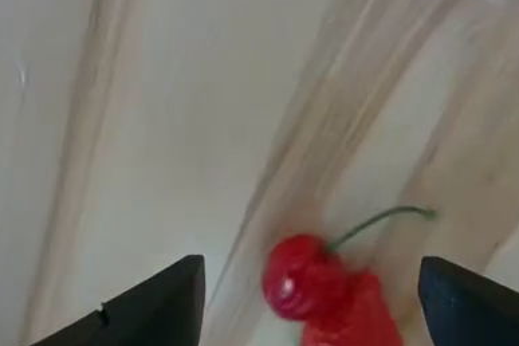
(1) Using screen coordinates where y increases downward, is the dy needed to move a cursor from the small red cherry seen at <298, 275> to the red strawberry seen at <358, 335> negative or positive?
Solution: Positive.
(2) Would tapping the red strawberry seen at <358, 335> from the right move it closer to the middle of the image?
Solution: Yes.
